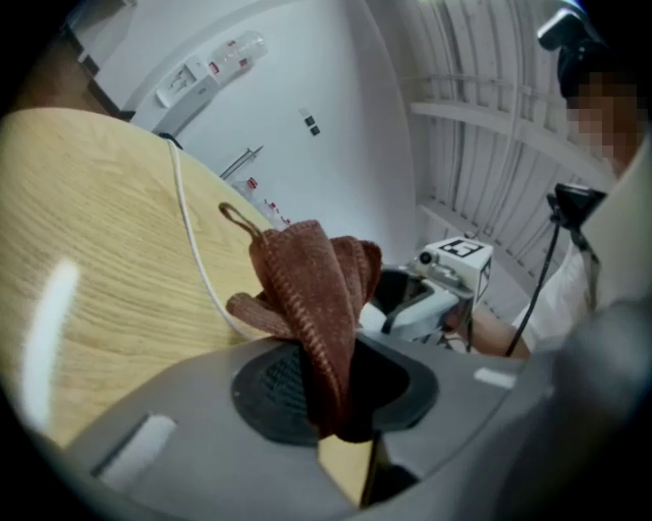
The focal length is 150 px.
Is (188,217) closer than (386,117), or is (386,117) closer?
(188,217)

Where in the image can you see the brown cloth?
[311, 286]

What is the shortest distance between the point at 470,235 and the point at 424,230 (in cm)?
200.7

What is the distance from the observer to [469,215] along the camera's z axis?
200.6 cm

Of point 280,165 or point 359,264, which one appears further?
point 280,165

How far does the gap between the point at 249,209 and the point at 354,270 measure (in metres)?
0.323

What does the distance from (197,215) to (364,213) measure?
7.926 ft

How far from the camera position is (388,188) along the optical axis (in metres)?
2.227

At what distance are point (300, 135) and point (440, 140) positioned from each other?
1.941 m

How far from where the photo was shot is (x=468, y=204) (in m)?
1.892

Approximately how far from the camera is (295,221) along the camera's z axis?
1.940m

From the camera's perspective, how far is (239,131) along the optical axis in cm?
105.8

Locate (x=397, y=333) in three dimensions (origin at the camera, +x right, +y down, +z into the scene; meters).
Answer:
(0.049, 0.055, 0.096)

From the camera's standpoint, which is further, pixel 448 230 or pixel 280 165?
pixel 448 230

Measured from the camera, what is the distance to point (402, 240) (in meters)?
3.464

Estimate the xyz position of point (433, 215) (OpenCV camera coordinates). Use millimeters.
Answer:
(1971, -763, 2518)

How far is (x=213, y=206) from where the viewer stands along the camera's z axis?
186mm

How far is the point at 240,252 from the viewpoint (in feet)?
0.624
